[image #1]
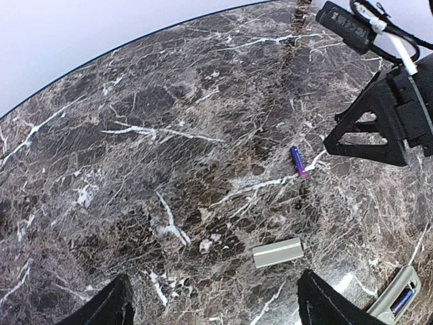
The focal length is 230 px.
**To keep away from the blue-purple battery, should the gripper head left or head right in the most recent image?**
left

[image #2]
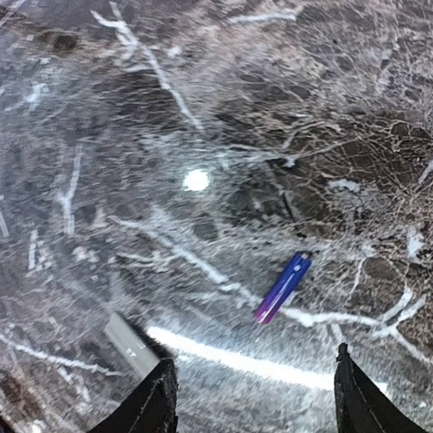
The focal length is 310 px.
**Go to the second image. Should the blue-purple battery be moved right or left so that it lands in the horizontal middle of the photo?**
left

